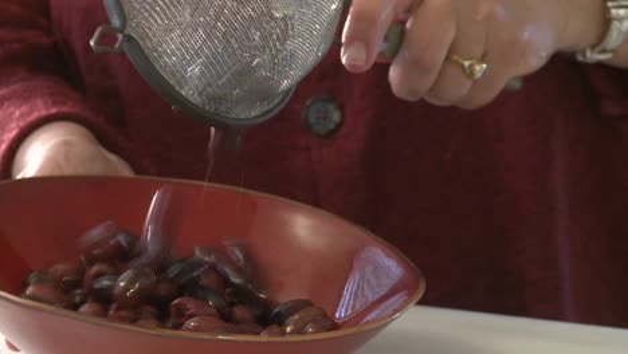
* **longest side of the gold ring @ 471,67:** 2.0 centimetres
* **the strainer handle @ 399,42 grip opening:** 2.1 centimetres
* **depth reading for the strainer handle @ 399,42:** 71.8 centimetres
